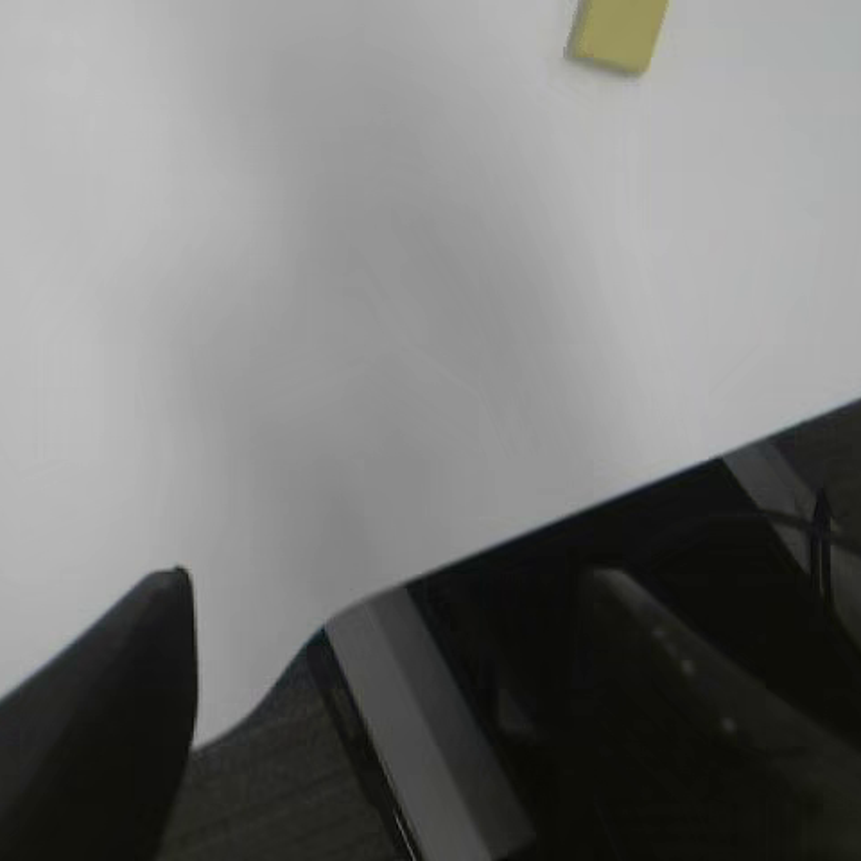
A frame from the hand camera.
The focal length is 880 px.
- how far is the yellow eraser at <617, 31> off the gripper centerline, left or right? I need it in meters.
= right 0.064
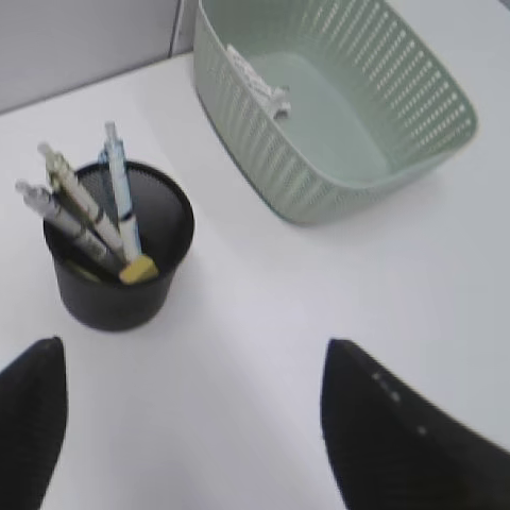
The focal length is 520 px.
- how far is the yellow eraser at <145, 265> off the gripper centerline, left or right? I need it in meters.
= left 0.027
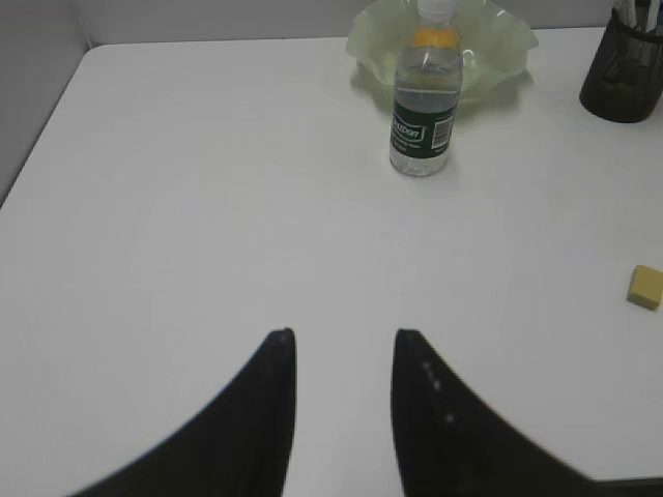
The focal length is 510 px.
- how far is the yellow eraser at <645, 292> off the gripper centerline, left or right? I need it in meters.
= right 0.240
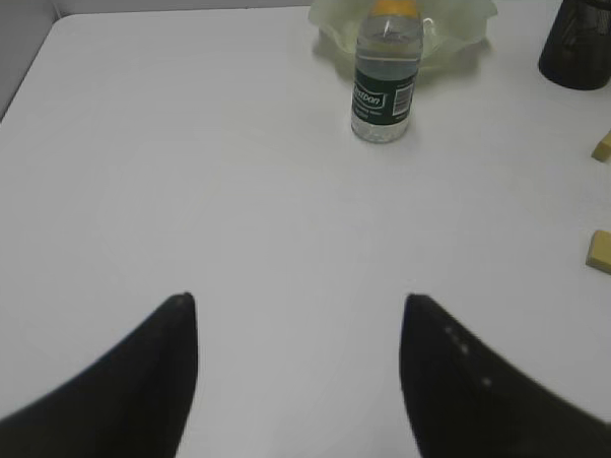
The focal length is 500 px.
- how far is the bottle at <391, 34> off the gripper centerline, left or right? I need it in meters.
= right 0.084
